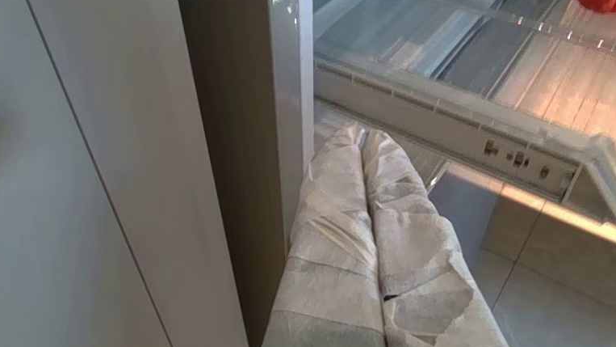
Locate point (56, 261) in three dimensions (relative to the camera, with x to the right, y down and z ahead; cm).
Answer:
(-11.3, 4.0, 24.0)

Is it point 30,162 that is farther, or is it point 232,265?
point 232,265

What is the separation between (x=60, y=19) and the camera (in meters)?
0.195

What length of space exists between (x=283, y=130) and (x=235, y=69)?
2.06 inches

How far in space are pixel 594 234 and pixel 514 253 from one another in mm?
234

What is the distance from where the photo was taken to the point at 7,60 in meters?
0.184

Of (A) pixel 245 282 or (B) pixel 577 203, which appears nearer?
(B) pixel 577 203

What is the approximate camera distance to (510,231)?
144.6 centimetres

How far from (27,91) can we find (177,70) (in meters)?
0.080

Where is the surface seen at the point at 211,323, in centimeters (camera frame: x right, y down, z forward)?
(-7.3, 11.3, 39.9)

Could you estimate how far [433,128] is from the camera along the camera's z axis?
0.363m

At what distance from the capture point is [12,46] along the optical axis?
0.184 m

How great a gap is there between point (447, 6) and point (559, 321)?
0.973 meters

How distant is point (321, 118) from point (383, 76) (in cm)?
5.7

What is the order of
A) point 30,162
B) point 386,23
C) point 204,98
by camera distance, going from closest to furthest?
point 30,162
point 204,98
point 386,23

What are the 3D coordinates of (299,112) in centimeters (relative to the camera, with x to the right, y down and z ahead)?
(-0.6, -3.9, 34.3)

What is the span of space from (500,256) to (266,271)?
1.114 metres

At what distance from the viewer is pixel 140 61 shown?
23.8 cm

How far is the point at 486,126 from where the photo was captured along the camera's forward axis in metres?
0.338

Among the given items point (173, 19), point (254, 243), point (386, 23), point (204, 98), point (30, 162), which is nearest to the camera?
point (30, 162)

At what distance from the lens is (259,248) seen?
1.329ft

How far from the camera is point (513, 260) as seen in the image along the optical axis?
4.514 feet

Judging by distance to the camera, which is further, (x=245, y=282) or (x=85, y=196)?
(x=245, y=282)
